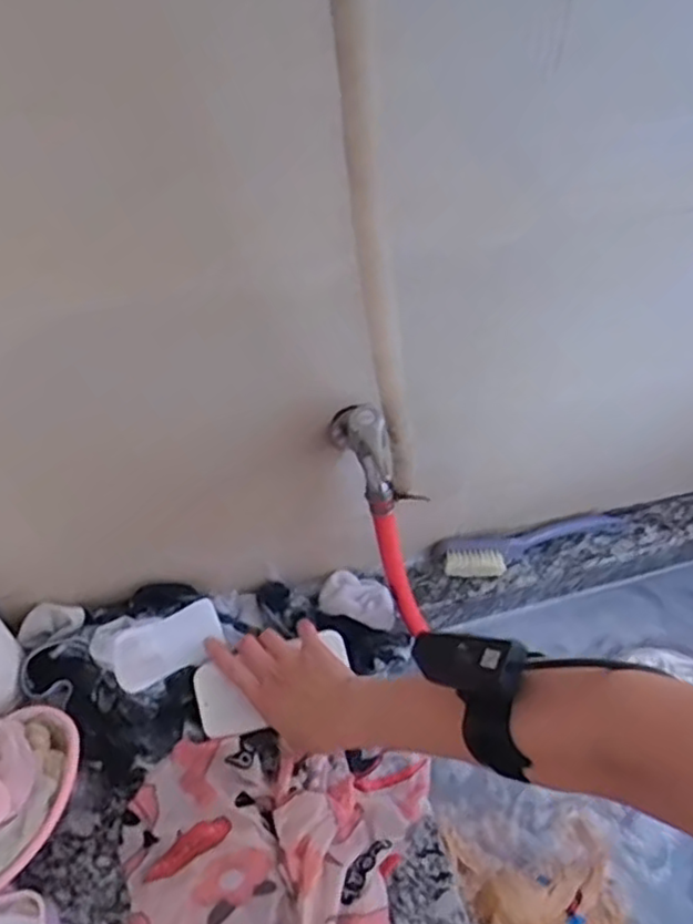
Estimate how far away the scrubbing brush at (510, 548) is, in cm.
80.6
